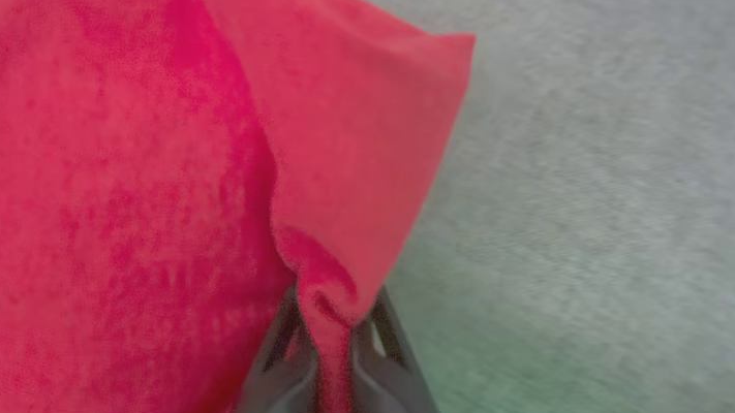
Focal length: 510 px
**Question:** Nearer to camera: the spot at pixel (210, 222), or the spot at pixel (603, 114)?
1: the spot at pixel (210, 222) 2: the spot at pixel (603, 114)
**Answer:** 1: the spot at pixel (210, 222)

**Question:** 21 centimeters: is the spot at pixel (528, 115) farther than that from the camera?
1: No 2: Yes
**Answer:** 1: No

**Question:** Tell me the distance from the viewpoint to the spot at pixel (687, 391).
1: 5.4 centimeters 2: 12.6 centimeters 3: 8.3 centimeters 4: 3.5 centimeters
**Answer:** 2: 12.6 centimeters

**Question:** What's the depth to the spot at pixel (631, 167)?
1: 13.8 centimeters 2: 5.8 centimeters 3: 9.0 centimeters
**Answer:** 1: 13.8 centimeters

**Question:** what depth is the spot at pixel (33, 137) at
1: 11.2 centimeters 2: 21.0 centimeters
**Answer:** 1: 11.2 centimeters

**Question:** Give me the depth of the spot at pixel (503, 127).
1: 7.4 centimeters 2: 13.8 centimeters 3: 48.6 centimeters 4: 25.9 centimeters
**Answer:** 2: 13.8 centimeters

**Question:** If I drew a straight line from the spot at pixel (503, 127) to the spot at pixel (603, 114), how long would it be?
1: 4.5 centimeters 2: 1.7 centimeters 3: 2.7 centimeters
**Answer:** 3: 2.7 centimeters

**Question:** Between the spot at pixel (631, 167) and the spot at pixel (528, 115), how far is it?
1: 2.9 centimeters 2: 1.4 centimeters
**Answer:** 1: 2.9 centimeters

